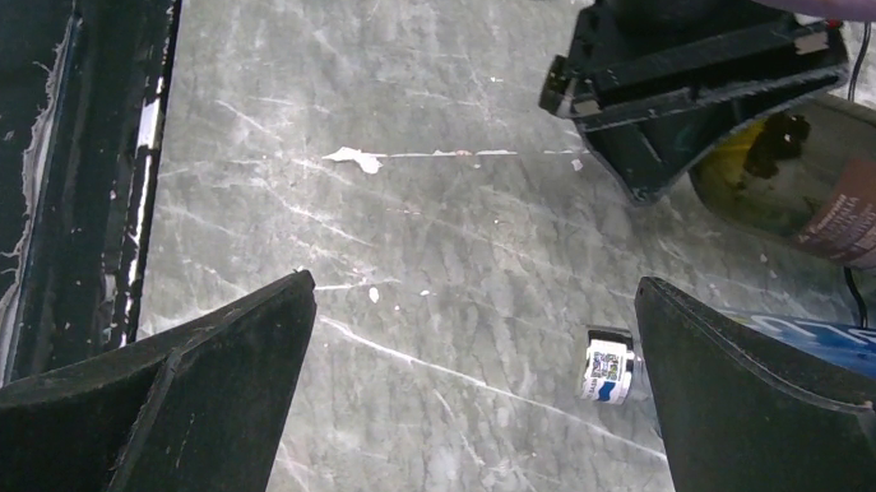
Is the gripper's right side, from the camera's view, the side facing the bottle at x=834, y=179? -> yes
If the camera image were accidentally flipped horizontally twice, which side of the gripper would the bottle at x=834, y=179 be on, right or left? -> right
